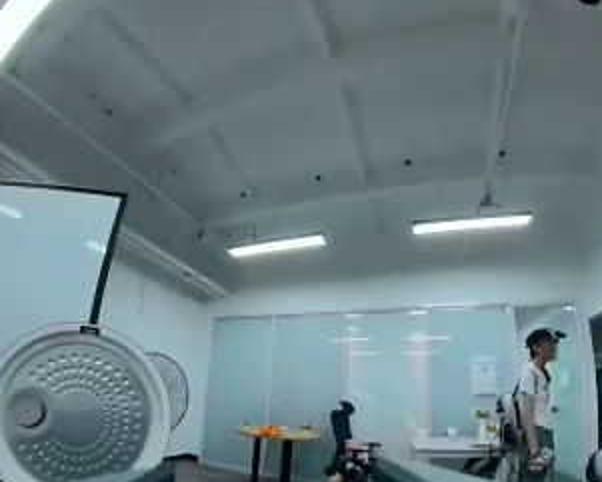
I'd like the distance from the camera to the spot at 85,107. Measure in metres. No need to be exact.
2.7 metres
What's the range from the camera to the spot at 201,271 in metres? No need to be exact.
4.6 metres
Is the spot at 93,409 farther from the camera than the spot at 389,349? Write 1 for yes and 0 for no.
0
What's the depth to the spot at 465,381 in metres? No need to be exact.
3.2 metres
The spot at 233,477 is how far from the camera in metres? No need to be exact.
3.0 metres
Give the depth of the spot at 541,427 relative to the camera. Measure in metres. No need to be exact.
1.5 metres
